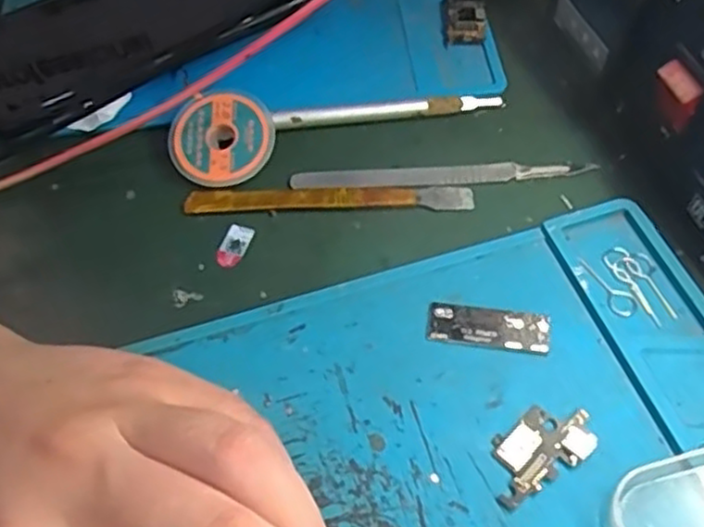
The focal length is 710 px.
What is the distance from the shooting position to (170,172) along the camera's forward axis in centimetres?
30.9

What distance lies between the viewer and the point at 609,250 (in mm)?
282

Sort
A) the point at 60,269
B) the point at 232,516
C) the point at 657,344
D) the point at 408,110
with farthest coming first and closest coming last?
the point at 408,110, the point at 60,269, the point at 657,344, the point at 232,516

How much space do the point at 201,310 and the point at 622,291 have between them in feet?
0.526

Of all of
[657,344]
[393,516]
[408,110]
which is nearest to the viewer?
[393,516]

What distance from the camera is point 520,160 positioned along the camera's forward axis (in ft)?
1.017

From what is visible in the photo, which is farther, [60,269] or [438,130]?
[438,130]

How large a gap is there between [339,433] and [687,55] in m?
0.180

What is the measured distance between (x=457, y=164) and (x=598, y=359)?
0.103 metres

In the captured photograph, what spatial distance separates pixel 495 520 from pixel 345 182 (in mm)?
147

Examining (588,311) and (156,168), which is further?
(156,168)

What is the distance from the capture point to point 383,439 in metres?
0.244

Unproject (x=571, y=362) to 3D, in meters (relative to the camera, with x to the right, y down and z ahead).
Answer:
(0.078, 0.035, 0.256)

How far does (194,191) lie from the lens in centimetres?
30.1

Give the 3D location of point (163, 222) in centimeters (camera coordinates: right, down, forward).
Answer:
(-7.9, -1.7, 29.6)

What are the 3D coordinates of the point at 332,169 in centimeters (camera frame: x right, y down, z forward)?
(-0.9, -4.1, 31.0)

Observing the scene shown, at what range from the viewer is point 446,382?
0.836 ft

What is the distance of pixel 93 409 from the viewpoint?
18.9 centimetres

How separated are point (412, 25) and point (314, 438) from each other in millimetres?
215

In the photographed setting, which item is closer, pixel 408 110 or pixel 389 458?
pixel 389 458

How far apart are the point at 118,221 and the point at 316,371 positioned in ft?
0.367

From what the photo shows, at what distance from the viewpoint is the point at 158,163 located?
0.311m

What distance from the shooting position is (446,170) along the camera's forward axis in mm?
307
